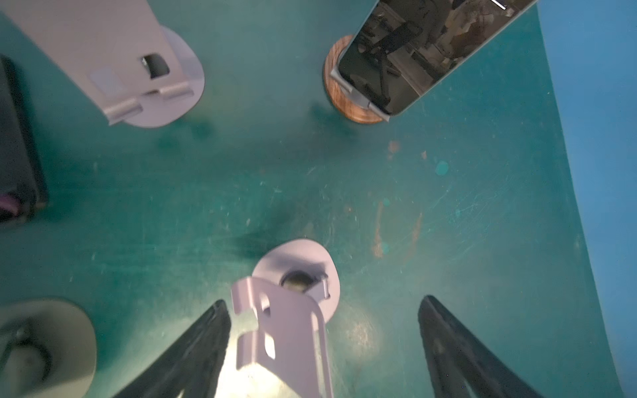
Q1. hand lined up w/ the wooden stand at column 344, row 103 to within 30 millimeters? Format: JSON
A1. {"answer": false}

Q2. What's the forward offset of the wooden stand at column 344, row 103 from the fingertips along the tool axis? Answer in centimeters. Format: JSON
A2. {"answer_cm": 18}

